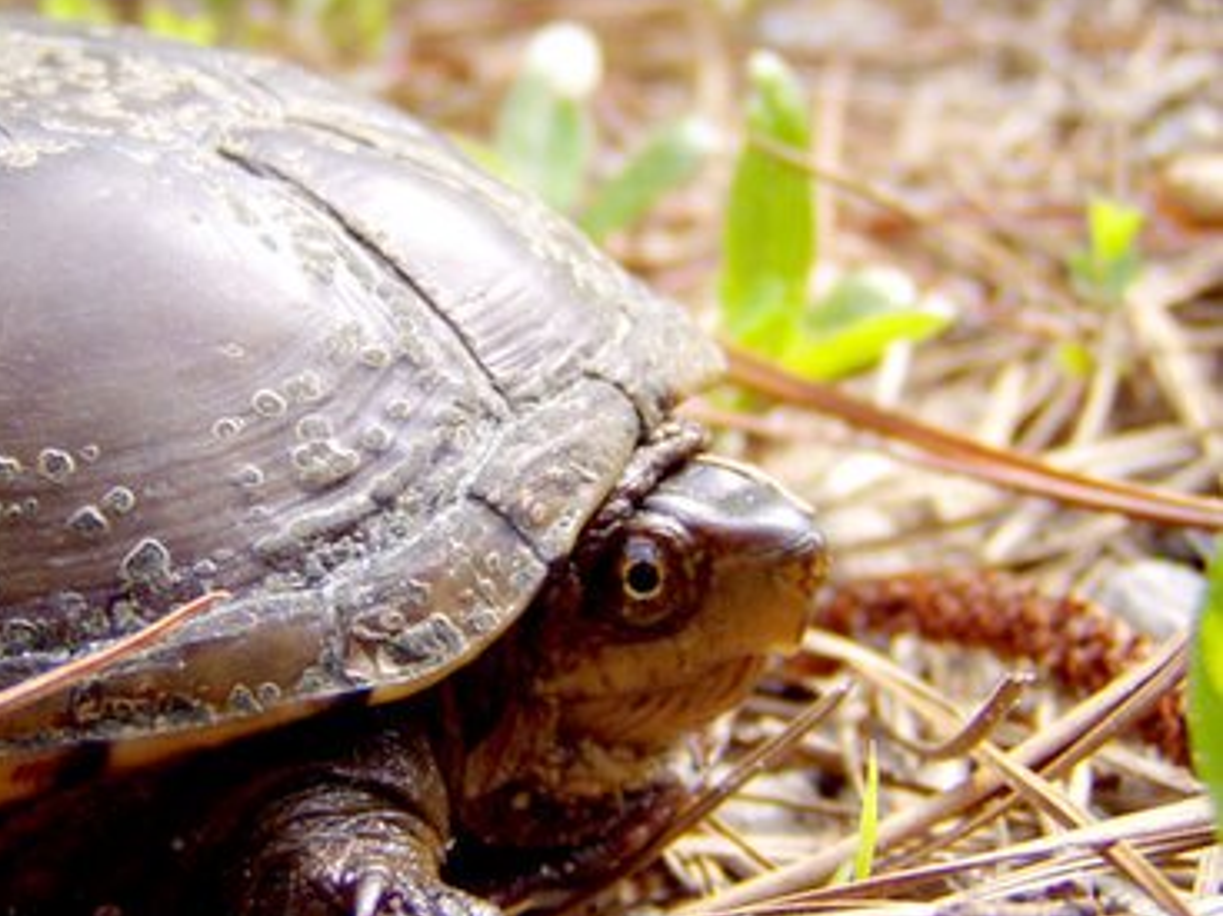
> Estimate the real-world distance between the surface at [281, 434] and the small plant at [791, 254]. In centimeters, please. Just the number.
7.7
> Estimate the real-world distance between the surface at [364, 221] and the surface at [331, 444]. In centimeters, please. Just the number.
1.9
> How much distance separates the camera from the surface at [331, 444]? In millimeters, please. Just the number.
151
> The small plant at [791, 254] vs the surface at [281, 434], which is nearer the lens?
surface at [281, 434]
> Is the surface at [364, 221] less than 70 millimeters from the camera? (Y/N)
N
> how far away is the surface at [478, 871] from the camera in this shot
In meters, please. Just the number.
0.165
